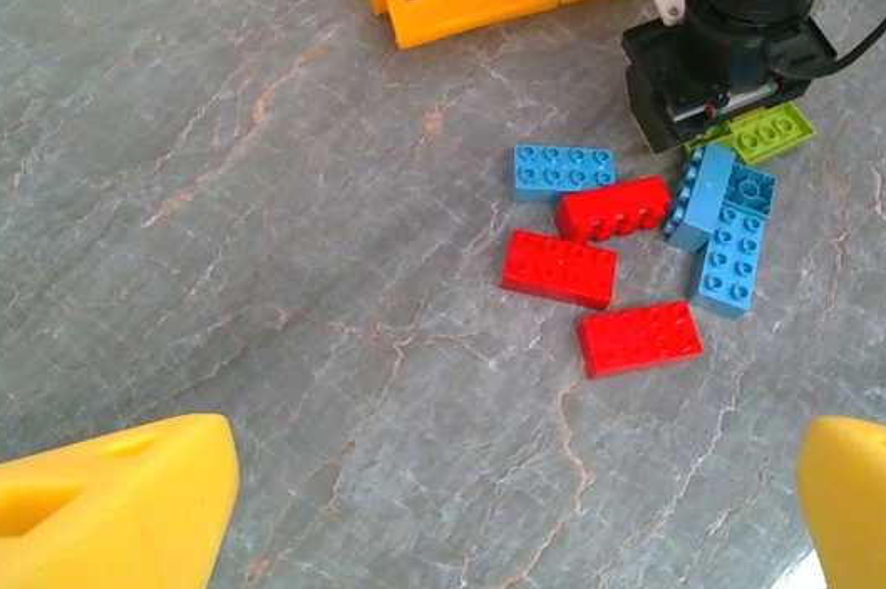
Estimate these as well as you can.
Right or left: which direction should I push the small red lego near column 625, row 208 to close its gap with the photo's centre line?
A: left
B: right
Answer:
A: left
If you faced the camera, which of your ears, left or right, would be farther from the small red lego near column 625, row 208?
A: left
B: right
Answer:
B: right
